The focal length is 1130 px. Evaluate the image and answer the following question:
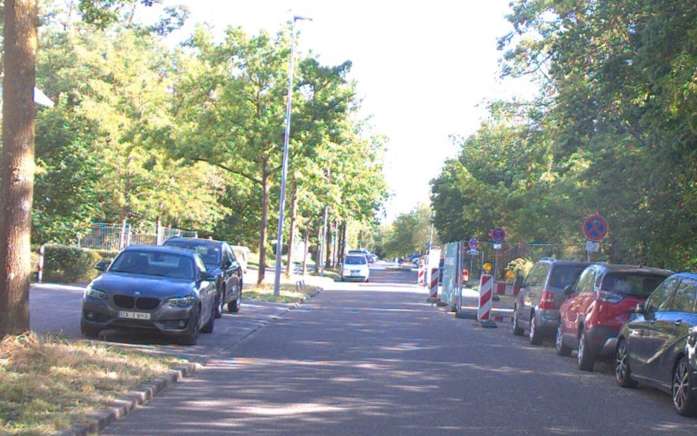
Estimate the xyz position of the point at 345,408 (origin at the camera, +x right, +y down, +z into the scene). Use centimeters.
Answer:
(-3, 185, 1148)

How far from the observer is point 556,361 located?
17780mm

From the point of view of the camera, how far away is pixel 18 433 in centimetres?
897

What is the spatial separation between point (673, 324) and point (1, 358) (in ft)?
24.3

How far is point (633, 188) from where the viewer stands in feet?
91.9

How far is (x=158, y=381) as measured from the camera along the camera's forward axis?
12.7 metres

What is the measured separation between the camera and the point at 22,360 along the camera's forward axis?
12.2m

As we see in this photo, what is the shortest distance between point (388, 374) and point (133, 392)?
428 centimetres

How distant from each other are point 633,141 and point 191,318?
45.2 feet

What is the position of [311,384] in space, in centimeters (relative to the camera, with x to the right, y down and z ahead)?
(-44, 189, 1341)

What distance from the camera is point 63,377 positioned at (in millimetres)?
12035

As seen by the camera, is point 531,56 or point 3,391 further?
point 531,56

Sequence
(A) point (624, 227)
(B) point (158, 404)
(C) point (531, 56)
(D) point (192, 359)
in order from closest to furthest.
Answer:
(B) point (158, 404) < (D) point (192, 359) < (A) point (624, 227) < (C) point (531, 56)

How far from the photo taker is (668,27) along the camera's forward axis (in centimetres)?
1765

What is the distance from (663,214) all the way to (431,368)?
12704 millimetres

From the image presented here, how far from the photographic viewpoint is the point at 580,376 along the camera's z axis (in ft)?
50.9

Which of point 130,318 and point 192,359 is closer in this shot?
point 192,359

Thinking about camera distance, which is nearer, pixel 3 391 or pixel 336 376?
pixel 3 391

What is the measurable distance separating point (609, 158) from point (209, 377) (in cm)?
1806

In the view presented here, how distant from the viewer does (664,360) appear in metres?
13.0

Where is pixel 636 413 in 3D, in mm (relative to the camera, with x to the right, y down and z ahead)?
(3092, 2004, 11879)

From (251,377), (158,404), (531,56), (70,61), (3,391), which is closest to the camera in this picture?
(3,391)

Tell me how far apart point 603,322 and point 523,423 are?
20.5 feet
